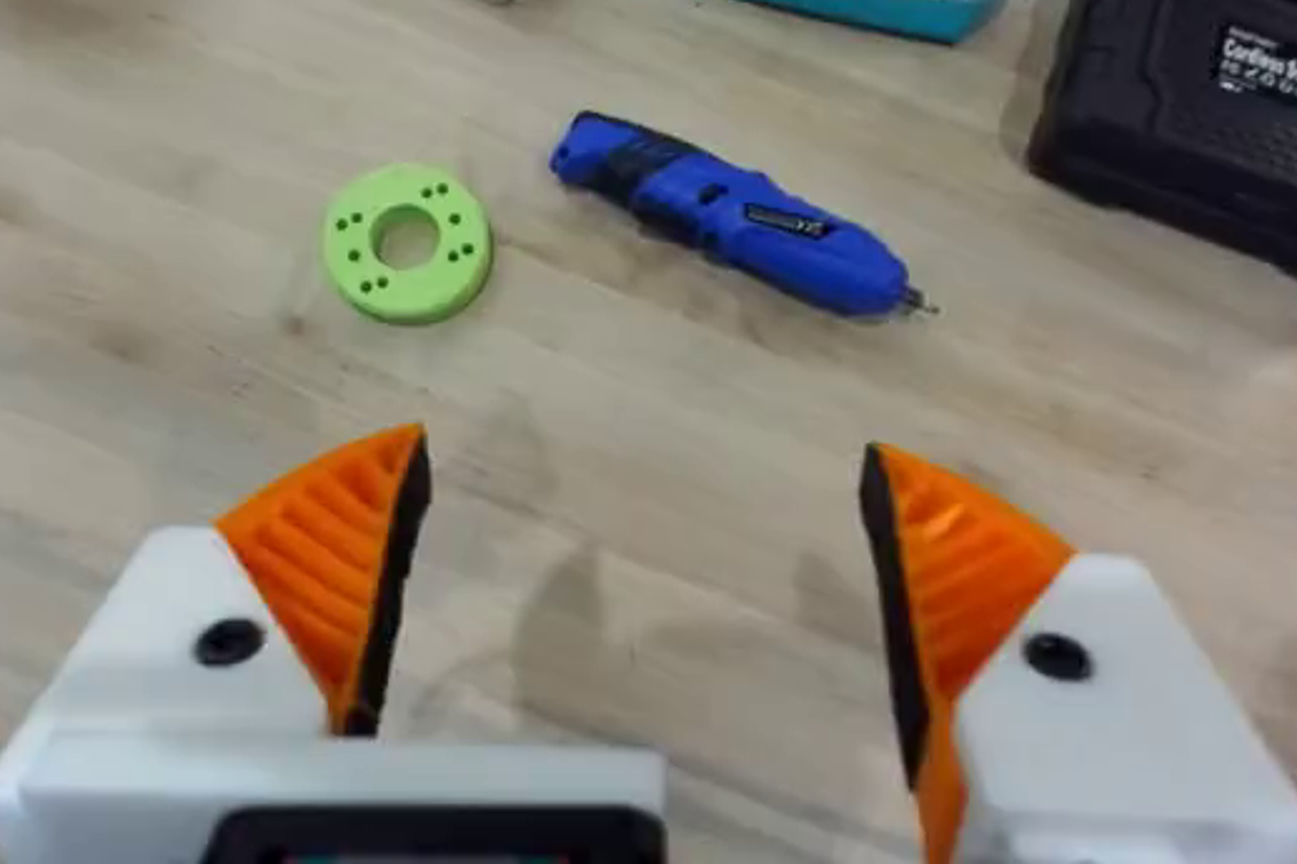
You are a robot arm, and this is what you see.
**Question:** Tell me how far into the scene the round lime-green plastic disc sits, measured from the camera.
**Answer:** 48.9 cm

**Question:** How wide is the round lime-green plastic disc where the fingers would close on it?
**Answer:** 8.8 cm

